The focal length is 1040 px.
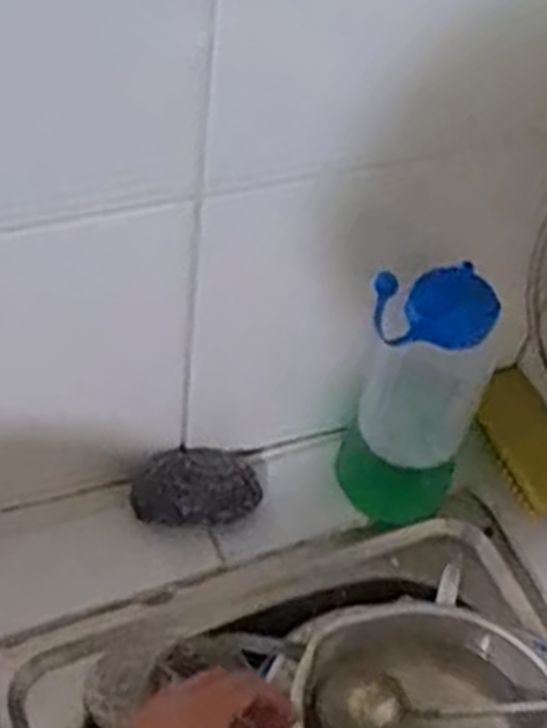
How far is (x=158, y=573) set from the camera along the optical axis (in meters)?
0.79

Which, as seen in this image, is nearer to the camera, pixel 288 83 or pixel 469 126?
pixel 288 83

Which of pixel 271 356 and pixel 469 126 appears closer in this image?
pixel 469 126

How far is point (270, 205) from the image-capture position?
0.67 meters

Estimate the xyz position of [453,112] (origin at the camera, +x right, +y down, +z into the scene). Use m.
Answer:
(0.113, -0.158, 0.669)

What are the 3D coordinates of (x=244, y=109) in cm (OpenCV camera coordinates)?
(-1.7, -14.4, 59.9)

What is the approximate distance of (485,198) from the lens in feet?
2.37

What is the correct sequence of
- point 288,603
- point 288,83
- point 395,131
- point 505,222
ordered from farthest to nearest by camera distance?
point 288,603, point 505,222, point 395,131, point 288,83

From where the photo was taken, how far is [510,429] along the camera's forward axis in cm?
87.9

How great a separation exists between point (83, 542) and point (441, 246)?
1.140 feet

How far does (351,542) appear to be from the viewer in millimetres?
834

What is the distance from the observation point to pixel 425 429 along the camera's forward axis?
766 mm

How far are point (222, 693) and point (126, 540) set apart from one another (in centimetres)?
25.9

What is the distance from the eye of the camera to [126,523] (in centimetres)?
80.2

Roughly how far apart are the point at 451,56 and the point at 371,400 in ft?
0.84

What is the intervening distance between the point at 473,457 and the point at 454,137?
0.31 m

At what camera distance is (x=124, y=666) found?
75.7 cm

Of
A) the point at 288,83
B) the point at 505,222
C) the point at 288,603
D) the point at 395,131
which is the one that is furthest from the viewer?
the point at 288,603

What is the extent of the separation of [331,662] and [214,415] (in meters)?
0.21

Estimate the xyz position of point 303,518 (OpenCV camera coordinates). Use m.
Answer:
(0.025, 0.127, 0.845)

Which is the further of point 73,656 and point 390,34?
point 73,656

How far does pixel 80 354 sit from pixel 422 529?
308 mm

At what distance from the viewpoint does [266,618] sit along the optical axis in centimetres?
81.3
